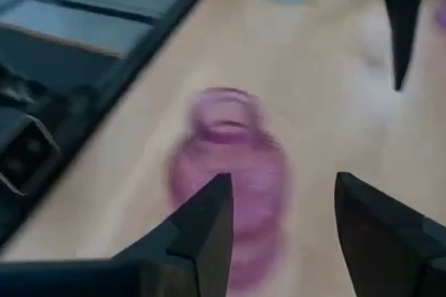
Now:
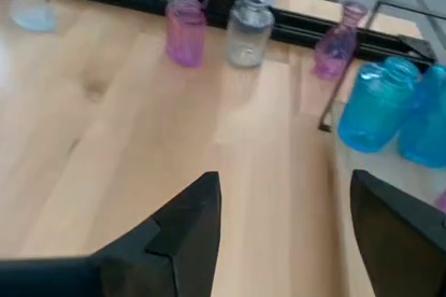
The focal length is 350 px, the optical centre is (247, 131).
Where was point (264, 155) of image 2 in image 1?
out of view
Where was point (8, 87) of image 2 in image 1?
[281, 61]
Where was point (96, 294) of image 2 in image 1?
on the gripper
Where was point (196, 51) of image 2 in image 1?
out of view
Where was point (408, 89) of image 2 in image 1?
out of view
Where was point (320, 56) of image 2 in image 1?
out of view
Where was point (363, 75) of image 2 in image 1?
out of view
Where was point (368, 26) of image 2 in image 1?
out of view
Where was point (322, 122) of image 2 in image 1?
out of view
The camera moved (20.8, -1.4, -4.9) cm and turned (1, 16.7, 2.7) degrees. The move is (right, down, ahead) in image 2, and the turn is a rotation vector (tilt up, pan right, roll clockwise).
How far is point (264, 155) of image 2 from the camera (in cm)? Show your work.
Same point in image 1: out of view, so can't triangulate
Depth by eye ≈ 41.1 cm
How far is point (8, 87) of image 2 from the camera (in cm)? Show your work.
Same point in image 1: (281, 61)
Lens distortion: small
Without the rotation = (281, 61) rotated by (-1, -16.7, -2.7) degrees = (175, 67)
Disparity in x = 175 - 8 = 167 px
Pixels from centre = 175 - 247 = -72 px
Depth = (focal length * move right - pixels from centre * move ahead) / disparity = (350 * 20.8 - (-72) * (-4.9)) / 167 = (7280 - 352.8) / 167 = 6927.2 / 167 = 41.5 cm
